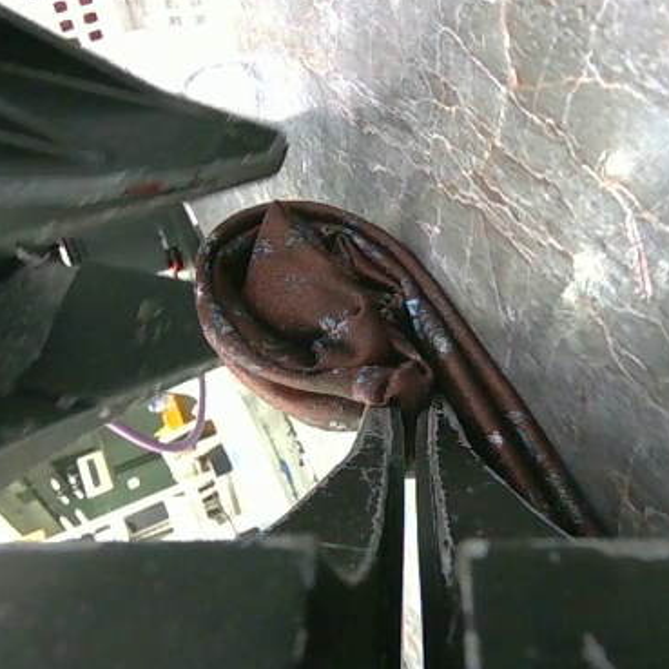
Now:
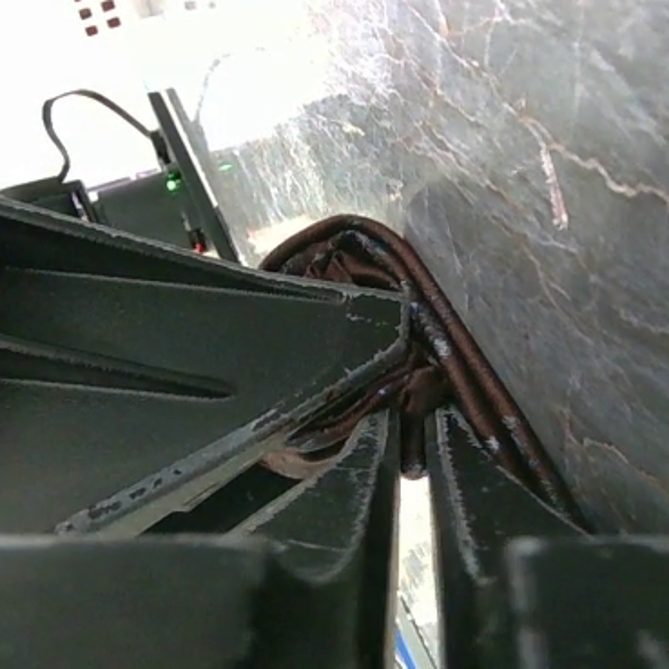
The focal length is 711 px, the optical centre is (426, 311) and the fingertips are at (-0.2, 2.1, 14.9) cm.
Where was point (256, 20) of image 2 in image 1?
[268, 48]
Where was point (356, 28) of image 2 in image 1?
[397, 69]
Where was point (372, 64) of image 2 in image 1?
[414, 107]
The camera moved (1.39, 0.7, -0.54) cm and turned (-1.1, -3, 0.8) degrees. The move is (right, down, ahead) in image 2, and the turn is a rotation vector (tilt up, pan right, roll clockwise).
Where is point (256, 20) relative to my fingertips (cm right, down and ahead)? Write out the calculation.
In image 1: (268, 48)
Lens distortion: small
Without the rotation = (268, 48) rotated by (1.1, 3, -0.8) degrees = (302, 37)
Disparity in x = 302 - 256 = 46 px
Pixels from centre = 302 - 426 = -124 px
Depth = (focal length * move right - pixels from centre * move ahead) / disparity = (711 * 1.39 - (-124) * (-0.54)) / 46 = (988.29 - 66.96) / 46 = 921.33 / 46 = 20.0 cm
Right of the camera = (x - centre x) * depth / focal length = (256 - 426) * 20.0 / 711 = -4.8 cm
Down from the camera = (y - centre y) * depth / focal length = (20 - 311) * 20.0 / 711 = -8.2 cm
Offset = (right, down, depth) - fingertips = (-4.8, -8.2, 20.0) - (-0.2, 2.1, 14.9) = (-4.6, -10.3, 5.1) cm
If I closed now, would that point be between the fingertips? no
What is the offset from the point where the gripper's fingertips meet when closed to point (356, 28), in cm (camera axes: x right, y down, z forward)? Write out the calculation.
In image 1: (397, 69)
Lens distortion: small
Without the rotation = (397, 69) rotated by (1.1, 3, -0.8) degrees = (431, 54)
Disparity in x = 431 - 356 = 75 px
Pixels from centre = 431 - 426 = 5 px
Depth = (focal length * move right - pixels from centre * move ahead) / disparity = (711 * 1.39 - 5 * (-0.54)) / 75 = (988.29 - (-2.7)) / 75 = 990.99 / 75 = 13.2 cm
Right of the camera = (x - centre x) * depth / focal length = (356 - 426) * 13.2 / 711 = -1.3 cm
Down from the camera = (y - centre y) * depth / focal length = (28 - 311) * 13.2 / 711 = -5.3 cm
Offset = (right, down, depth) - fingertips = (-1.3, -5.3, 13.2) - (-0.2, 2.1, 14.9) = (-1.1, -7.4, -1.7) cm
If I closed now, would that point be between the fingertips? no
